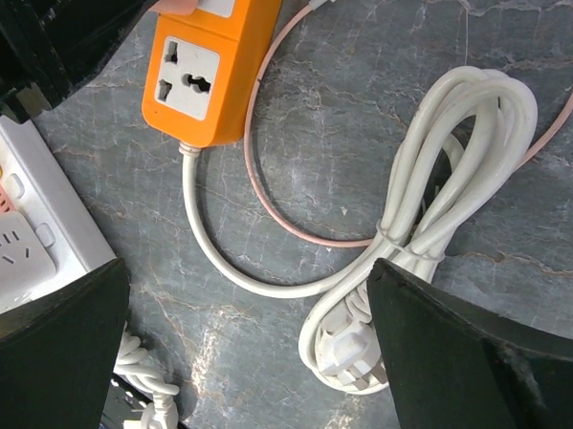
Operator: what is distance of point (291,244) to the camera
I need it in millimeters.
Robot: 241
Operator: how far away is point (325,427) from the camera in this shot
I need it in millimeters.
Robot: 264
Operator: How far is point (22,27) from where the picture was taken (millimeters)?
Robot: 103
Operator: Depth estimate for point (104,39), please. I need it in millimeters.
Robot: 136
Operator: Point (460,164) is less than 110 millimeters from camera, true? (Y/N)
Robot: N
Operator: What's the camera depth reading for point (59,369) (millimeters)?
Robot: 90
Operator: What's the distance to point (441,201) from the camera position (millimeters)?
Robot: 180
